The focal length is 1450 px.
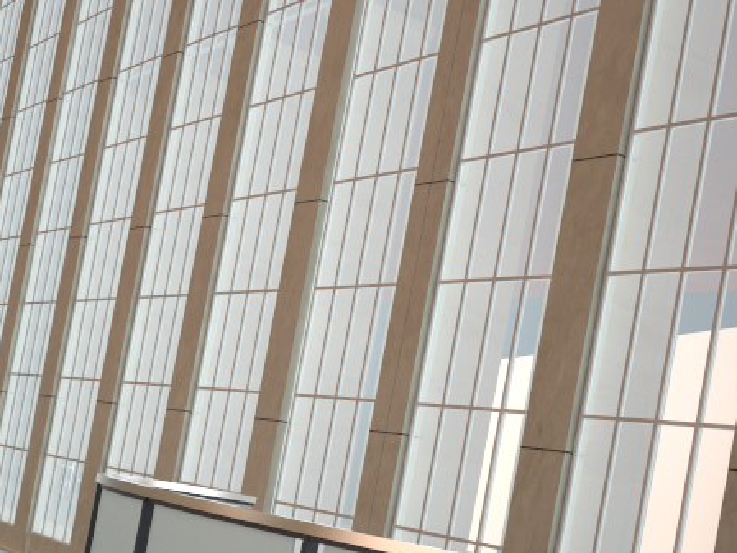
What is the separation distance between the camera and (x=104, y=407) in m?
28.1

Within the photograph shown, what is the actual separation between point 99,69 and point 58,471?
9.20 meters

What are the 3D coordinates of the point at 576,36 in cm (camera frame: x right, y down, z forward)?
(257, -294, 1866)

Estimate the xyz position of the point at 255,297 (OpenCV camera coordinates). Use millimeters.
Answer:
(-1887, 358, 24190)

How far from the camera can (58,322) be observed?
3119 cm

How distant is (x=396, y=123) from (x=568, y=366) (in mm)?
6065

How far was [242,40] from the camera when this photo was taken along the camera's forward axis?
26.5m

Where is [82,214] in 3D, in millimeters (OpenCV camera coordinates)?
(-6163, -1342, 31356)

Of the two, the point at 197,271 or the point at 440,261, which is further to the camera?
the point at 197,271

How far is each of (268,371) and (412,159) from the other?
425 cm

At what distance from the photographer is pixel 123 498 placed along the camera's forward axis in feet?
39.8

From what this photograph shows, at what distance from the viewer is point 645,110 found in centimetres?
1723

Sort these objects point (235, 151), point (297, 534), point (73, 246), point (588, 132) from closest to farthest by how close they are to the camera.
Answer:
point (297, 534)
point (588, 132)
point (235, 151)
point (73, 246)

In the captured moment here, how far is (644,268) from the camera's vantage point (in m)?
16.5

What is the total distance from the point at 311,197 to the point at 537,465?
752cm

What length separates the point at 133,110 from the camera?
100 ft

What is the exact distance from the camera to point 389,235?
2116 centimetres

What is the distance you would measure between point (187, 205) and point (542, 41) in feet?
32.5

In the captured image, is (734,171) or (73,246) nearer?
(734,171)

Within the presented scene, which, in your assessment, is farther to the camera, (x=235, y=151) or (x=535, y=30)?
(x=235, y=151)

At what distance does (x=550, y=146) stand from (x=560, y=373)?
3066 mm

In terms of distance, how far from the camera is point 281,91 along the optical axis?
82.4ft

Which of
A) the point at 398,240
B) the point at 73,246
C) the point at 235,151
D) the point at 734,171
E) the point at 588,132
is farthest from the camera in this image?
the point at 73,246
